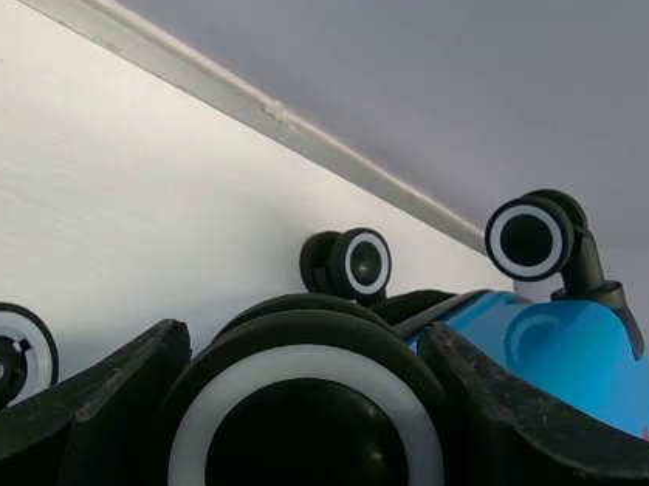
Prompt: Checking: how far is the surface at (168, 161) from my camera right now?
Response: Around 14.5 in.

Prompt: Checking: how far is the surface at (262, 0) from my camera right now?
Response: Around 14.6 in.

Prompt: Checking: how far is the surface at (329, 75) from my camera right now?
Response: Around 17.6 in.

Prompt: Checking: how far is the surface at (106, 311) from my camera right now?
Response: Around 12.5 in.

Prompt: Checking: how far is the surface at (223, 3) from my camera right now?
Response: Around 14.7 in.

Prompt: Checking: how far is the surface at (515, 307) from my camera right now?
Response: Around 13.1 in.

